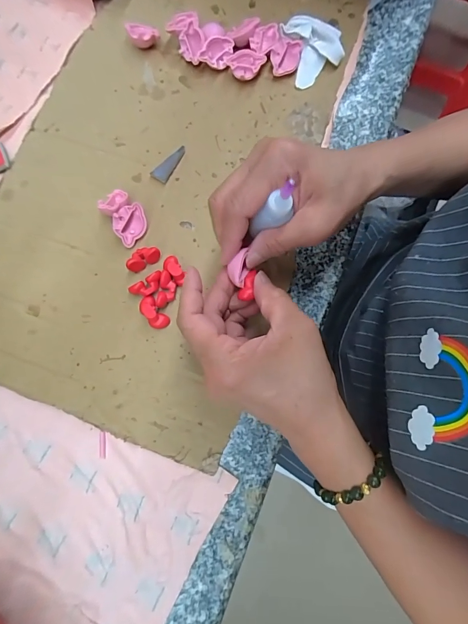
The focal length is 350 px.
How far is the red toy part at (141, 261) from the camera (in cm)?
30.8
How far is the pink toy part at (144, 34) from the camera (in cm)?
34.9
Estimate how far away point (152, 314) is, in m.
0.29
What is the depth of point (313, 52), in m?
0.33
